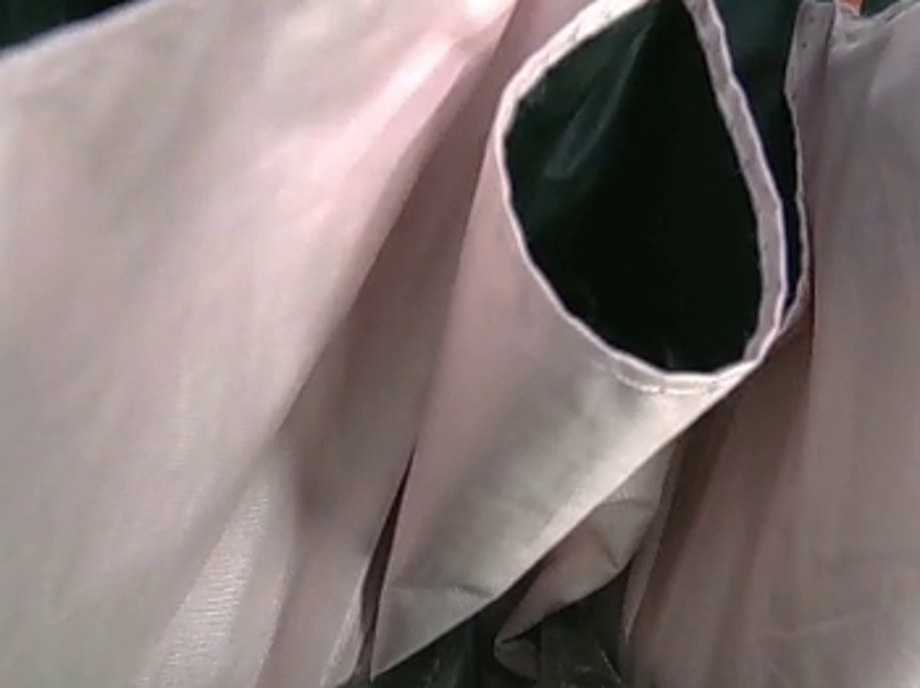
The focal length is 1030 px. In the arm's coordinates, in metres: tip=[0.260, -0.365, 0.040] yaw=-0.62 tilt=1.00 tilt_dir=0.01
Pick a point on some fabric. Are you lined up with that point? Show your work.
Fabric: pixel (74, 447)
Going straight down, the gripper lands at: (506, 627)
Error right in the picture ≈ -0.049 m
Error up in the picture ≈ 0.036 m
Picture right, in the arm's axes = (cos(yaw), sin(yaw)) = (cos(-0.62), sin(-0.62)) = (0.814, -0.581)
Picture up, in the arm's axes = (-sin(yaw), cos(yaw)) = (0.581, 0.814)
Move = error right × picture right + error up × picture up = -0.049 × (0.814, -0.581) + 0.036 × (0.581, 0.814) = (-0.019, 0.058) m
New position = tip + move = (0.260, -0.365) + (-0.019, 0.058) = (0.241, -0.307) m
Distance to move = √((-0.019)² + 0.058²) = 0.061 m
Lined up (within 0.02 m)? 0.061 ≥ 0.02, so no
